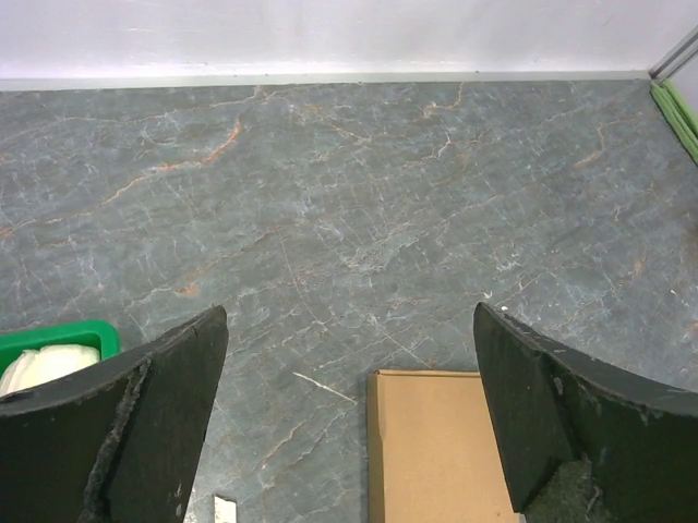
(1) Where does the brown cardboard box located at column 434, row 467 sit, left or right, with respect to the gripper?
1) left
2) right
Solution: 2) right
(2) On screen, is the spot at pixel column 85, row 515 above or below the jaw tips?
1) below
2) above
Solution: 1) below
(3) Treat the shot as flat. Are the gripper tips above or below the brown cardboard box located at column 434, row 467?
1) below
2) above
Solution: 2) above
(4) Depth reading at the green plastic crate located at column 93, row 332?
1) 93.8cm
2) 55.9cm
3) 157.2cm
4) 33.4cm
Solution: 4) 33.4cm
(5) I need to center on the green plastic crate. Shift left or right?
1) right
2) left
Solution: 2) left
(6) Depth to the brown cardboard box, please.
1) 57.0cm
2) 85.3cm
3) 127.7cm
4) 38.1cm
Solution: 4) 38.1cm
